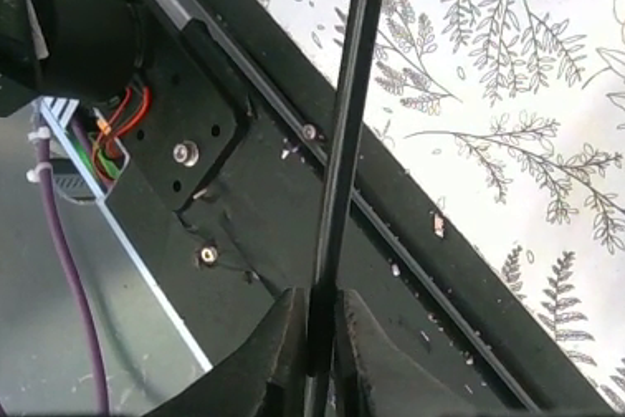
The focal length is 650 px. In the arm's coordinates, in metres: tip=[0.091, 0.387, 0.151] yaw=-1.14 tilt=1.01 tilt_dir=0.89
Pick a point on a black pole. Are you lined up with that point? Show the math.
Black pole: pixel (356, 35)
Going straight down, the gripper lands at: (513, 270)
Offset right in the picture ≈ 0.022 m, ignoring height (the point only appears left of the landing spot because of the viewpoint)
Offset up in the picture ≈ 0.056 m
Picture right, in the arm's axes = (cos(yaw), sin(yaw)) = (cos(-1.14), sin(-1.14)) = (0.418, -0.909)
Picture up, in the arm's axes = (-sin(yaw), cos(yaw)) = (0.909, 0.418)
Move = offset right · picture right + offset up · picture up = 0.022 · (0.418, -0.909) + 0.056 · (0.909, 0.418) = (0.060, 0.003) m
Goal = tip + move = (0.091, 0.387) + (0.060, 0.003) = (0.151, 0.390) m
Length of the move = √(0.060² + 0.003²) = 0.060 m
Lined up (within 0.02 m)? 0.060 ≥ 0.02, so no
